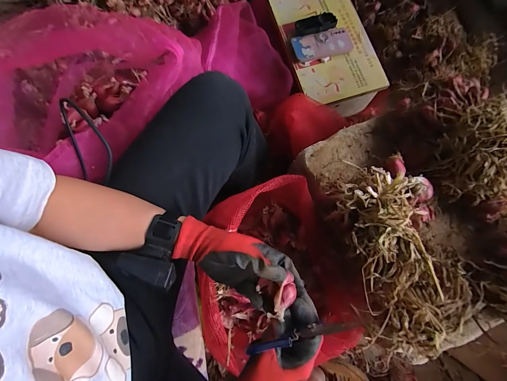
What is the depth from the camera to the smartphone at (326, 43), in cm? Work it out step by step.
Edges: (293, 50), (350, 38)
Actual span across the view ≈ 16.2 cm
Span in the image = sqrt((350 - 293)^2 + (50 - 38)^2) = 58 px
Focal length ≈ 250 px
Depth = focal length * actual span / span in the image = 250 * 16.2 / 58 = 69.8 cm
